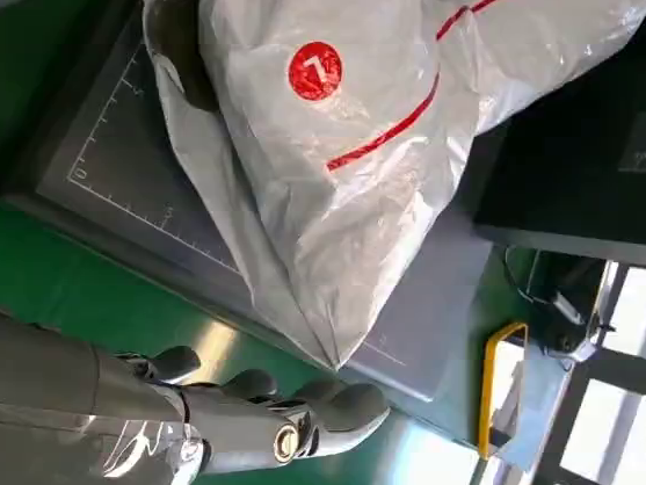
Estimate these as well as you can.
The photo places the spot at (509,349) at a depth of 55 centimetres.
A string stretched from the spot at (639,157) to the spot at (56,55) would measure 35 centimetres.
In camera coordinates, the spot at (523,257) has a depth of 55 centimetres.
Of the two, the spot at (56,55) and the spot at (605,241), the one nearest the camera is the spot at (56,55).
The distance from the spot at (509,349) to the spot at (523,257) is 10 centimetres.
